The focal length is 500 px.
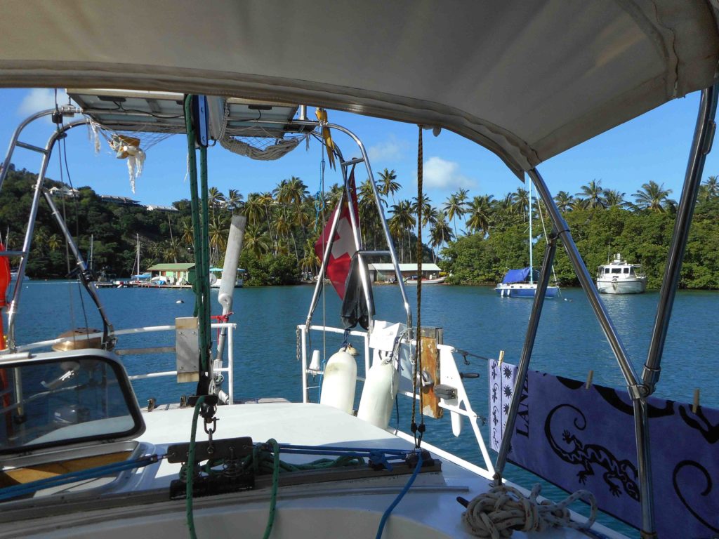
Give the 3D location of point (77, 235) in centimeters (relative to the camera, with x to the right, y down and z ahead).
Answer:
(-227, -27, 403)

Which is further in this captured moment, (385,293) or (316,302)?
(385,293)

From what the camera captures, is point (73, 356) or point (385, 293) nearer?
point (73, 356)

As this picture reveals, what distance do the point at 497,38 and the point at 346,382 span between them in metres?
3.61

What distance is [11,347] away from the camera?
3.93 m

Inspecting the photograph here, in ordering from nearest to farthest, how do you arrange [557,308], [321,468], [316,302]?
1. [321,468]
2. [316,302]
3. [557,308]

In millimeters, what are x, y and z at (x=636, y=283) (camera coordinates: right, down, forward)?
(21554, 1120, 38906)

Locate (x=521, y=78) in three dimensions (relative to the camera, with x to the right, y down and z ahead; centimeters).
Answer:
(55, -65, 171)

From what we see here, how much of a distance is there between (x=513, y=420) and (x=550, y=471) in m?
0.91

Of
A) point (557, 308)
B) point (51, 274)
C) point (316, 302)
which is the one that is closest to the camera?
point (316, 302)

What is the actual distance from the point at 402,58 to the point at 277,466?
1456 millimetres

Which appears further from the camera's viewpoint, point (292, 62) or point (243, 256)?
point (243, 256)

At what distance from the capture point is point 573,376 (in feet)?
44.9

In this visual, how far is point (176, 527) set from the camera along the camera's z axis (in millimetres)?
1606

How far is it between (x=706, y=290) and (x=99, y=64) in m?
49.2

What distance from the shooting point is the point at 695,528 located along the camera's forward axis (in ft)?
6.88

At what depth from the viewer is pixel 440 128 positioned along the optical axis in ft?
6.72

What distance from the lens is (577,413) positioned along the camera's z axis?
268 cm

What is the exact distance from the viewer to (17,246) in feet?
17.4

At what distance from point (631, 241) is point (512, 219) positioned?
67.0 feet

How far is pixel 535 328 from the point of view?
2.20 meters

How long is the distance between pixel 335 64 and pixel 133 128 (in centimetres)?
312

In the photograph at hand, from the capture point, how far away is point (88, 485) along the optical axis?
1794 millimetres
